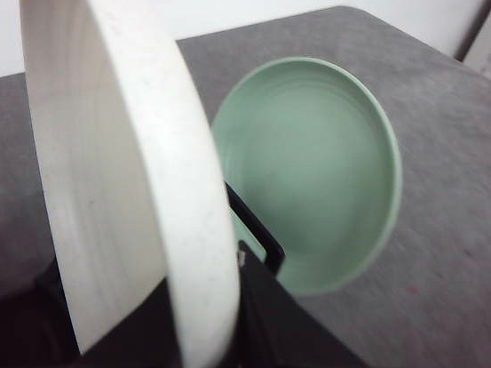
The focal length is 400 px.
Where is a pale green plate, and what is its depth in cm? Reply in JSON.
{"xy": [306, 141], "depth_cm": 36.6}
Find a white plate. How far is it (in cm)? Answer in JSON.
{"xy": [130, 169], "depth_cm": 17.2}
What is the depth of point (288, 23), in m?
0.816
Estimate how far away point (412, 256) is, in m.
0.428
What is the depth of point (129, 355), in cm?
7.1
